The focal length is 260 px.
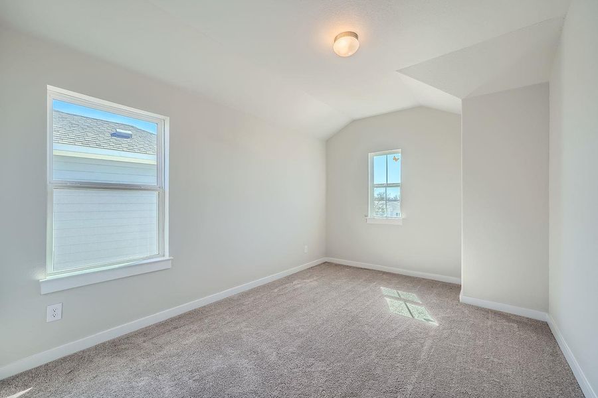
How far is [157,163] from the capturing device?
2.70 meters

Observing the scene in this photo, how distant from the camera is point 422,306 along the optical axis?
2.96 meters

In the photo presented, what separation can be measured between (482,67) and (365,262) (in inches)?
128

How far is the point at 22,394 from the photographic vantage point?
5.31ft

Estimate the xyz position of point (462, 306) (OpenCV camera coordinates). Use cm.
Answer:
(186, 122, 294)

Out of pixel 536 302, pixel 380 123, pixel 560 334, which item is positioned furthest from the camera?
pixel 380 123

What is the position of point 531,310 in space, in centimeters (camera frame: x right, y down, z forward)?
(238, 114, 266)

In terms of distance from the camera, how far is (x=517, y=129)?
8.90 feet

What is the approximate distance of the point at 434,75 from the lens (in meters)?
2.77

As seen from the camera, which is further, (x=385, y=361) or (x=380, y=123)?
(x=380, y=123)

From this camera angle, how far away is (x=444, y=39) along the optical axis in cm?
225

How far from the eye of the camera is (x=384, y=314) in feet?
9.07

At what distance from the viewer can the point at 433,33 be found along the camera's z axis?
218 centimetres

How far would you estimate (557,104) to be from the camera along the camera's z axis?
89.8 inches

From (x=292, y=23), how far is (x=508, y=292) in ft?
11.2

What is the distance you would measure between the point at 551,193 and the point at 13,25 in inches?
180

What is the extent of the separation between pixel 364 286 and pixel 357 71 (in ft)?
9.09

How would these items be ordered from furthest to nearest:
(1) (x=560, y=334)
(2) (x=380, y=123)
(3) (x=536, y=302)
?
1. (2) (x=380, y=123)
2. (3) (x=536, y=302)
3. (1) (x=560, y=334)

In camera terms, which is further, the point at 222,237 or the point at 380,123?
the point at 380,123

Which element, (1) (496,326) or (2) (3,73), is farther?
(1) (496,326)

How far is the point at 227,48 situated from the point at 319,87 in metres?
1.26

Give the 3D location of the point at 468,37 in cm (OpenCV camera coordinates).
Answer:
(144, -137, 220)

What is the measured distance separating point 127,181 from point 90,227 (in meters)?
0.51
